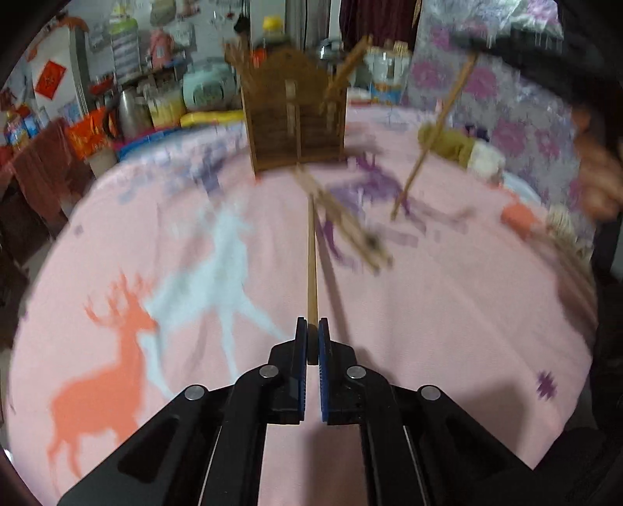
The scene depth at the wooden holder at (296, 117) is 0.287 m.
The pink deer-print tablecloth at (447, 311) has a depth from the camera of 0.175 m.
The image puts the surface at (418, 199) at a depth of 0.284 m.
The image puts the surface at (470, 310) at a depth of 0.174 m.
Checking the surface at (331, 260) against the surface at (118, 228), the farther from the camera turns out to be the surface at (118, 228).
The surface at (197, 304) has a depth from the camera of 0.178 m.
